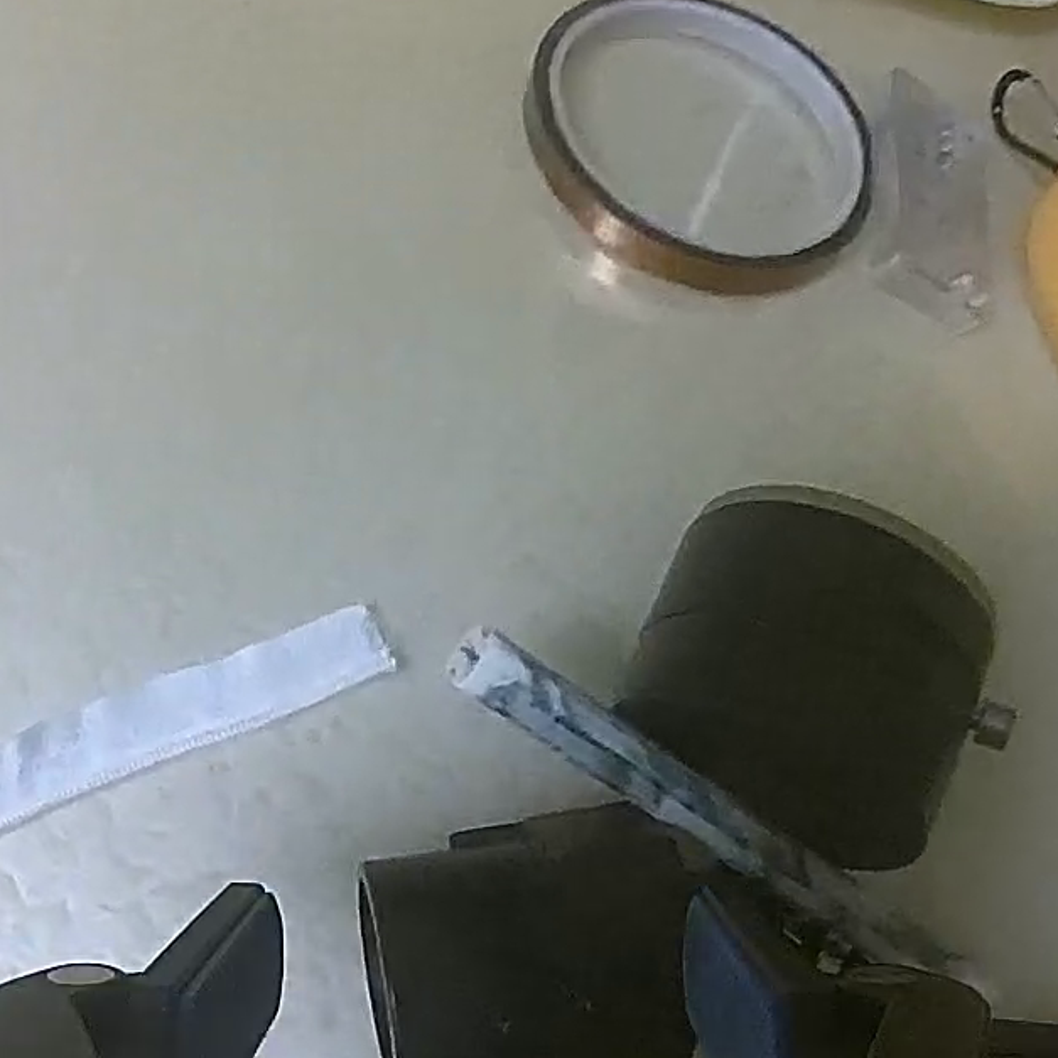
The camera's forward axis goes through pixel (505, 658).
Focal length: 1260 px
Roughly where is the black cylinder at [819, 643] relative to the camera, in metres? Use x right, y down, z forward for the axes and give x, y, z. Answer: 0.050, 0.002, 0.184
